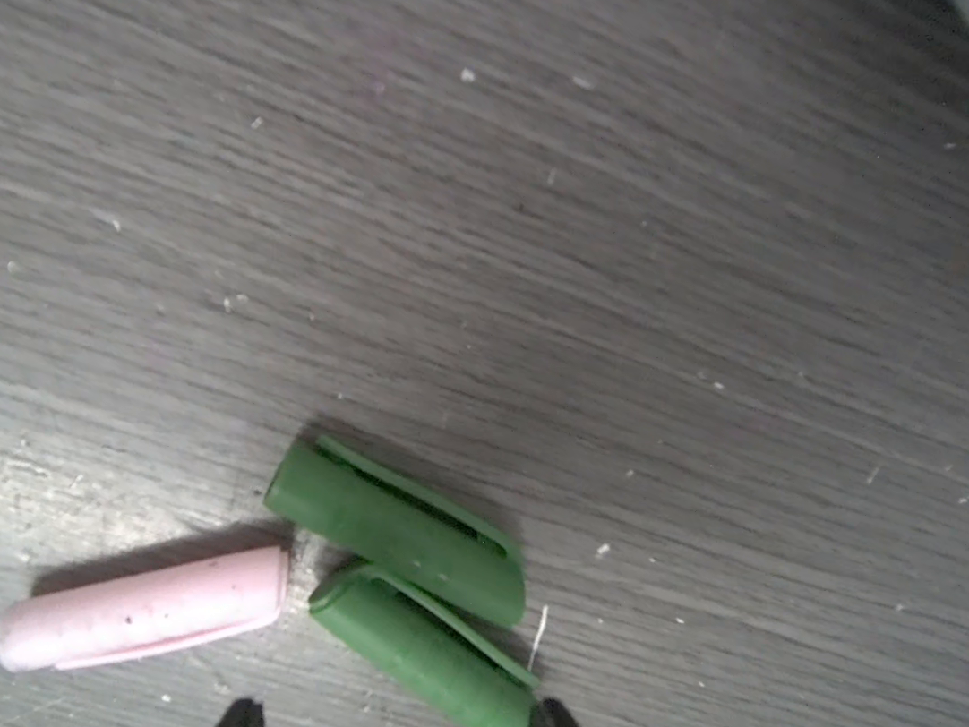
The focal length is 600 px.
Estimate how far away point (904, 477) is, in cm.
13.5
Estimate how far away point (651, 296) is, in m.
0.123
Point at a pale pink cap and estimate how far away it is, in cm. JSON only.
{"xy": [191, 604], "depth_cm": 11.9}
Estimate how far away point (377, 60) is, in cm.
11.0
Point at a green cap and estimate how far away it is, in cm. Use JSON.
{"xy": [334, 492], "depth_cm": 11.8}
